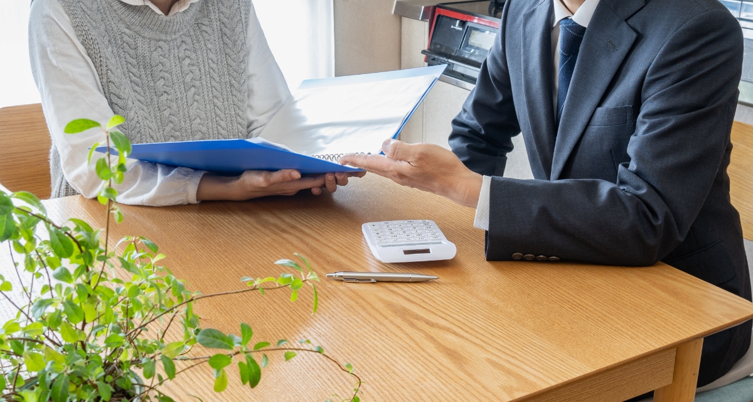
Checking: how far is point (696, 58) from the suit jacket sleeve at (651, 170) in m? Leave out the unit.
0.15

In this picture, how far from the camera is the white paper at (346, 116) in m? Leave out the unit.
1.46

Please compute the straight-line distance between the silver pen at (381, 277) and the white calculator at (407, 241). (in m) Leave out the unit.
0.08

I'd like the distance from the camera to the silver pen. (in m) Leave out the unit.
1.17

